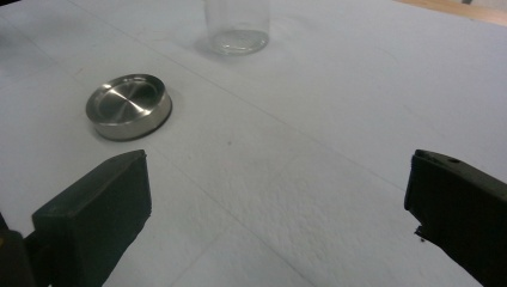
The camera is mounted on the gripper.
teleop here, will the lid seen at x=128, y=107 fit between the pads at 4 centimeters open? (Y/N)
N.
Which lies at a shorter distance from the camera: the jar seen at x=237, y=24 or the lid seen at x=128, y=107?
The lid is nearer the lens.
